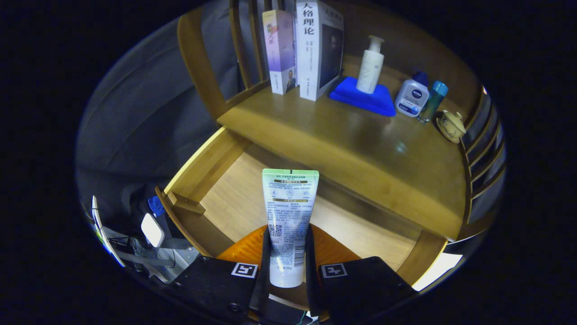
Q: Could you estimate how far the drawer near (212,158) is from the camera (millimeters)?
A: 247 mm
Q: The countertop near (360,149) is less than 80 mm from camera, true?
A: no
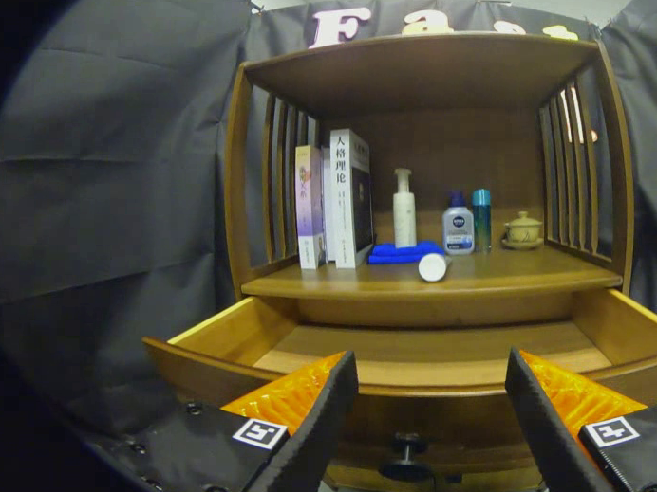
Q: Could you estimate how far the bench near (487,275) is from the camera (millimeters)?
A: 376 mm
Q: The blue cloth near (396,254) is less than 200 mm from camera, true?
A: no
